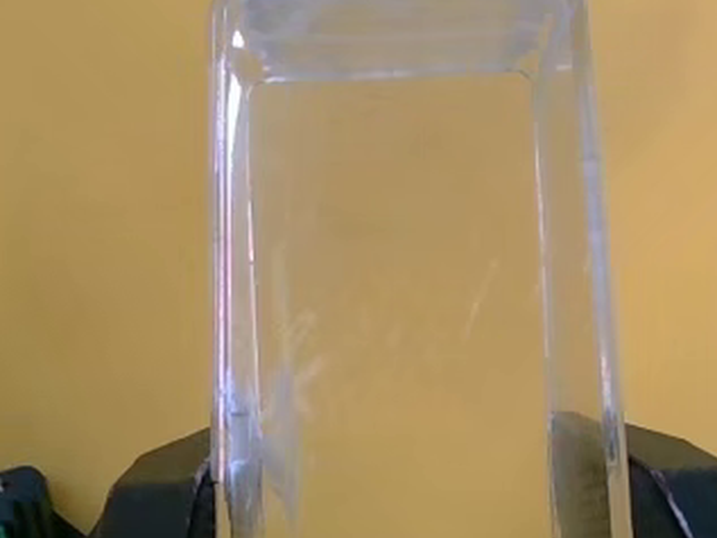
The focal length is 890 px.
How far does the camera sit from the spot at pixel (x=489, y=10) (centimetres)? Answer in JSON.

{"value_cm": 10.8}

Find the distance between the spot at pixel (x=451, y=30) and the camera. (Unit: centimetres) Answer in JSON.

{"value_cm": 11.0}

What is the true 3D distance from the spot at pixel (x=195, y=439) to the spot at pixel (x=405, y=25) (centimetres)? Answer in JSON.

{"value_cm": 5.6}

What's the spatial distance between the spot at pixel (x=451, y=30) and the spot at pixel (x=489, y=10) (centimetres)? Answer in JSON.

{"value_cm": 0.5}

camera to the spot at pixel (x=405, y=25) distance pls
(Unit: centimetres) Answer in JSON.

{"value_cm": 11.1}

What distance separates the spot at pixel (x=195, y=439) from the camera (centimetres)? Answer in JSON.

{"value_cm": 8.7}

